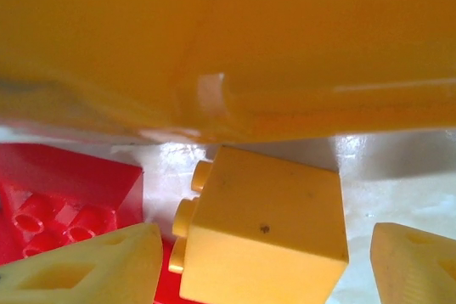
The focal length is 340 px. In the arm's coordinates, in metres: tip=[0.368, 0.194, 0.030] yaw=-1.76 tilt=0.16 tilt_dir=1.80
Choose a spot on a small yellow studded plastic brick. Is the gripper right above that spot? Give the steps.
Small yellow studded plastic brick: pixel (264, 233)
Going straight down, the gripper lands at: (266, 239)
Gap right in the picture: about 0.001 m
Gap up in the picture: about 0.012 m
Picture right, in the arm's axes = (cos(yaw), sin(yaw)) = (cos(-1.76), sin(-1.76)) = (-0.188, -0.982)
Picture up, in the arm's axes = (-sin(yaw), cos(yaw)) = (0.982, -0.188)
Move = gap right * picture right + gap up * picture up = 0.001 * (-0.188, -0.982) + 0.012 * (0.982, -0.188) = (0.012, -0.003) m
Target = tip + move = (0.368, 0.194) + (0.012, -0.003) = (0.380, 0.191) m
Distance to move = sqrt(0.012^2 + (-0.003)^2) = 0.012 m
Lined up (within 0.02 m)? 0.012 < 0.02, so yes
